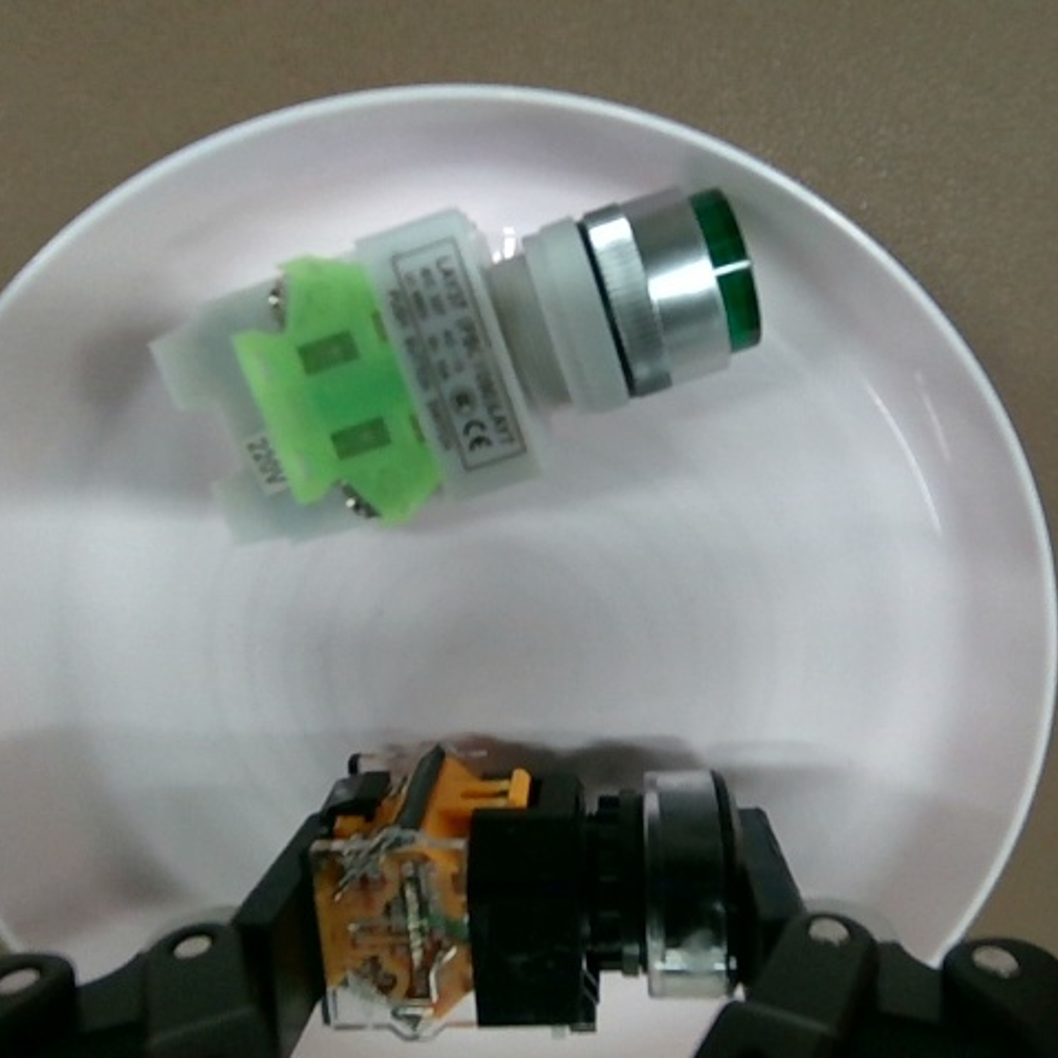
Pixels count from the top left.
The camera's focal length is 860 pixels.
(1) Am I right that the green switch at column 466, row 364 is wider than 5 cm? (Y/N)
Solution: N
(2) What's the range from the camera to the orange switch at column 508, row 904? Report lengths in centimetres. Round it.
Solution: Depth: 13 cm.
(3) Find the distance between the green switch at column 466, row 364 and the camera. Report lengths in centimetres. Round it.
Solution: 11 cm from the camera.
